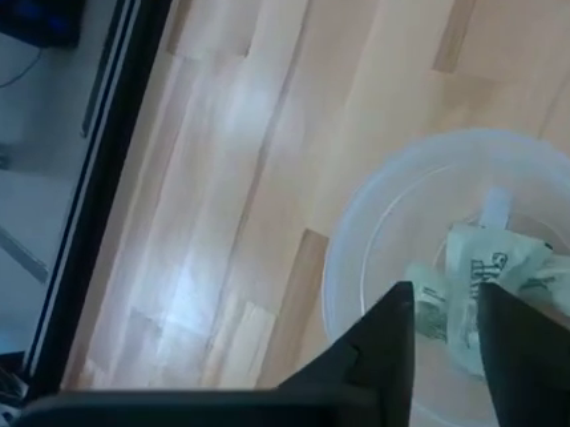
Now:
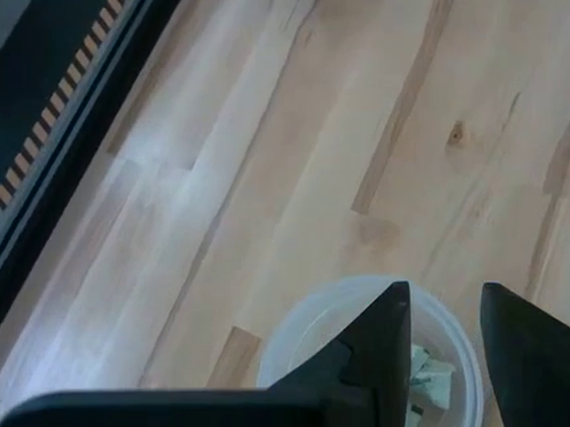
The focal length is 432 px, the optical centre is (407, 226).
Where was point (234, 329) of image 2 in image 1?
[306, 231]
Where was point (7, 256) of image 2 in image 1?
[91, 173]
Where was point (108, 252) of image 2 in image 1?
[178, 160]
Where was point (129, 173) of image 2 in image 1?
[188, 71]
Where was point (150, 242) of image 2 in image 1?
[215, 145]
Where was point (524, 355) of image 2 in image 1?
on the gripper
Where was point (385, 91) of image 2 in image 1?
out of view
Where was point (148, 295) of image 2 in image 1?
[218, 203]
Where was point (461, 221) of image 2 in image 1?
out of view
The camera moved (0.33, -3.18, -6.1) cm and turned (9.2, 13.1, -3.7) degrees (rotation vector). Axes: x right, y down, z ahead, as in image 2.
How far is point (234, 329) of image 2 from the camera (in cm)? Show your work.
Same point in image 1: (306, 231)
Lens distortion: small
With the camera's turn undone = (306, 231) rotated by (-9.2, -13.1, 3.7) degrees = (189, 294)
Shift in x = 189 - 234 = -45 px
Pixels from centre = 189 - 407 = -218 px
Depth = (focal length * move right - pixels from centre * move ahead) / shift = (432 * 0.33 - (-218) * (-6.1)) / (-45) = (142.56 - 1329.8) / (-45) = -1187.24 / (-45) = 26.4 cm
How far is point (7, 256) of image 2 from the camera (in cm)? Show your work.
Same point in image 1: (91, 173)
Lens distortion: too large to triangulate
Depth by eye: about 31.0 cm
